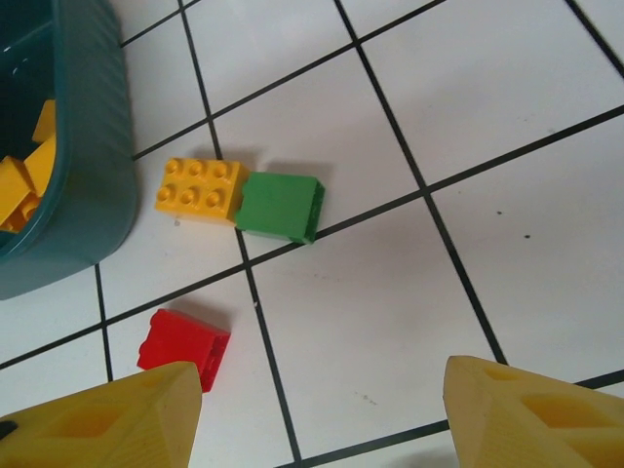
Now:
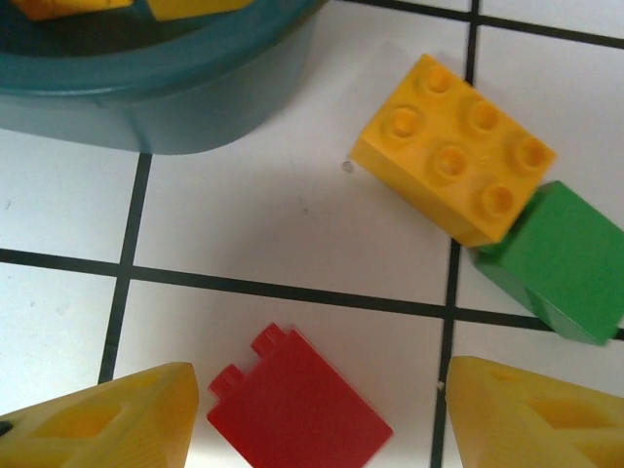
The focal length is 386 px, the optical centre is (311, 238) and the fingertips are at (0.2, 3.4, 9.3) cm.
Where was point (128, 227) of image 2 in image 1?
[99, 303]
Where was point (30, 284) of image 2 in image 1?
[71, 350]
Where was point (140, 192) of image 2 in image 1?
[99, 284]
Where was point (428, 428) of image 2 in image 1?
[257, 324]
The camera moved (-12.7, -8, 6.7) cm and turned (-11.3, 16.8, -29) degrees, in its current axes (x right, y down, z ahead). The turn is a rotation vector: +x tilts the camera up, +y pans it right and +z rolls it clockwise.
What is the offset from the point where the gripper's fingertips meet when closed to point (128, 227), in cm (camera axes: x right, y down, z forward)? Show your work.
In image 1: (99, 303)
Lens distortion: small
With the camera's turn undone = (99, 303) rotated by (11.3, -16.8, 29) degrees = (-69, 61)
Shift in x = -69 − 128 = -197 px
Pixels from centre = -69 − 311 = -380 px
Depth = (focal length × move right − pixels from centre × move ahead) / shift = (386 × (-12.7) − (-380) × 6.7) / (-197) = (-4902.2 − (-2546)) / (-197) = -2356.2 / (-197) = 12.0 cm
Right of the camera = (x − centre x) × depth / focal length = (128 − 311) × 12.0 / 386 = -5.7 cm
Down from the camera = (y − centre y) × depth / focal length = (227 − 238) × 12.0 / 386 = -0.3 cm
From the fingertips = (right, down, depth) − fingertips = (-5.7, -0.3, 12.0) − (0.2, 3.4, 9.3) = (-5.9, -3.7, 2.7) cm
Is that point where the fingertips would close? no
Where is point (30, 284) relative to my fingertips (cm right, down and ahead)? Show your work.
In image 1: (71, 350)
Lens distortion: small
With the camera's turn undone = (71, 350) rotated by (11.3, -16.8, 29) degrees = (-135, 95)
Shift in y = 95 − 284 = -189 px
Pixels from centre = 95 − 238 = -143 px
Depth = (focal length × move down − pixels from centre × move ahead) / shift = (386 × (-8) − (-143) × 6.7) / (-189) = (-3088 − (-958.1)) / (-189) = -2129.9 / (-189) = 11.3 cm
Right of the camera = (x − centre x) × depth / focal length = (30 − 311) × 11.3 / 386 = -8.2 cm
Down from the camera = (y − centre y) × depth / focal length = (284 − 238) × 11.3 / 386 = 1.3 cm
From the fingertips = (right, down, depth) − fingertips = (-8.2, 1.3, 11.3) − (0.2, 3.4, 9.3) = (-8.4, -2.1, 2.0) cm
Is that point where the fingertips would close? no
